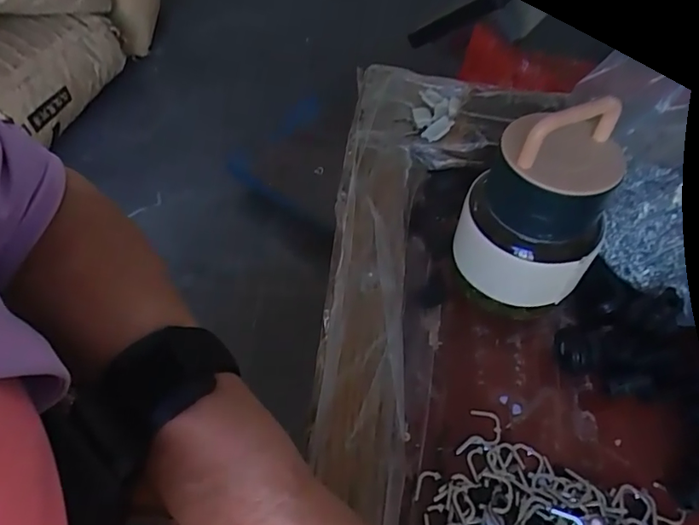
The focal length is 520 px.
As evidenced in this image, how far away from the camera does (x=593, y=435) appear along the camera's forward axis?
294 millimetres

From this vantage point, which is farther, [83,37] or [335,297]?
[83,37]

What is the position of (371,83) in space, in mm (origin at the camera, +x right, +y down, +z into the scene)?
(18, -151, 439)

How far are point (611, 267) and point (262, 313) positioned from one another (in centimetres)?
87.2

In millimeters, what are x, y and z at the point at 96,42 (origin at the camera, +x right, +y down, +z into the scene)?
(-764, -666, 1575)

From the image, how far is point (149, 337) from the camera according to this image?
214mm

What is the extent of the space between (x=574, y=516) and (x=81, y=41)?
178.3cm

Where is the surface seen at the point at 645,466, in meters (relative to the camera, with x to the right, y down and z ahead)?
(0.161, 0.111, 0.283)

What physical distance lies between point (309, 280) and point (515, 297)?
0.876 meters

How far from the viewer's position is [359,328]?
0.995ft

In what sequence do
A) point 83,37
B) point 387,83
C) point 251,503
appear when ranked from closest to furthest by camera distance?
point 251,503
point 387,83
point 83,37

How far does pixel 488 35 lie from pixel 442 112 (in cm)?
25.4

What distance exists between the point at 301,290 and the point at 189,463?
94.4cm

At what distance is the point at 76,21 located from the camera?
1.528 meters

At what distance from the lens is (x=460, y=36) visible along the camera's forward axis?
67.8 cm

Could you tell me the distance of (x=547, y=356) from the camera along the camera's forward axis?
316 millimetres

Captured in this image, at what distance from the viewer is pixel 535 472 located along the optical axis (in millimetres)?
278

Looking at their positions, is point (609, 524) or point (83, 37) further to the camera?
point (83, 37)

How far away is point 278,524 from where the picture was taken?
185mm

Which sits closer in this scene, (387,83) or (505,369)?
(505,369)

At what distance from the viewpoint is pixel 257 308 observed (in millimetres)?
1124

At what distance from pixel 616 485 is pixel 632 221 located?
6.14 inches

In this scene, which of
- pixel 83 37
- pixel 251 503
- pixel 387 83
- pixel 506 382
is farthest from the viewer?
pixel 83 37
